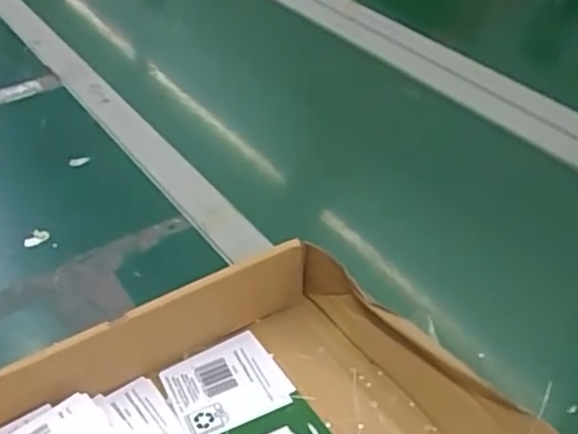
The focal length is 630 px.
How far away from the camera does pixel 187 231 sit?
0.541m

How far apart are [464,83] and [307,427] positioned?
1.637 feet

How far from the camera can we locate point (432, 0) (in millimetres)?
1203

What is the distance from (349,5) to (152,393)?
68.1 centimetres

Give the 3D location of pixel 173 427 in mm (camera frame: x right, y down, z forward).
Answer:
(-73, 133, 379)

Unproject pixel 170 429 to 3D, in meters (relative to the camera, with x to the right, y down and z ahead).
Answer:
(-0.075, 0.134, 0.378)

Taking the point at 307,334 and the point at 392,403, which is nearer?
the point at 392,403

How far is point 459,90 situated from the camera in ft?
2.408

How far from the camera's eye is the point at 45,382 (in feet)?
1.212

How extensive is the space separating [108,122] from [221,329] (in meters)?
0.343

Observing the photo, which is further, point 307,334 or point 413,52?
point 413,52

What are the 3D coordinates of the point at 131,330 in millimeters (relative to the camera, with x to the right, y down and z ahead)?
(-101, 73, 392)

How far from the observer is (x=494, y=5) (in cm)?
111.1

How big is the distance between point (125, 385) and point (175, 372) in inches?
1.32

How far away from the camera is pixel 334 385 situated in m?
0.404

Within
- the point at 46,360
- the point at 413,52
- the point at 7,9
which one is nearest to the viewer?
the point at 46,360

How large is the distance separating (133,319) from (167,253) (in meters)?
0.131

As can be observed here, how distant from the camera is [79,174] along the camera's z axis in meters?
0.624

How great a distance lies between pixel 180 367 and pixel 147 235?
155 mm

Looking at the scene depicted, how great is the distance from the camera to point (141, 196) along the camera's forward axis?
0.588m

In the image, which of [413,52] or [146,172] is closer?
[146,172]

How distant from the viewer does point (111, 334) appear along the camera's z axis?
0.383m

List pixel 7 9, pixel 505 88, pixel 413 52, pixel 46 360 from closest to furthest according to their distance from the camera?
pixel 46 360, pixel 505 88, pixel 413 52, pixel 7 9
